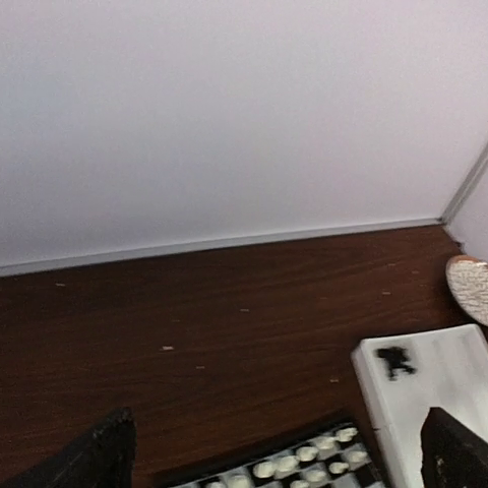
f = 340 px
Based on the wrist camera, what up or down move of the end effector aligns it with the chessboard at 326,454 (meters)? 0.303 meters down.
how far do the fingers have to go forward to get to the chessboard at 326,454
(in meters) 0.181 meters.
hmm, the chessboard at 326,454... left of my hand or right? Right.
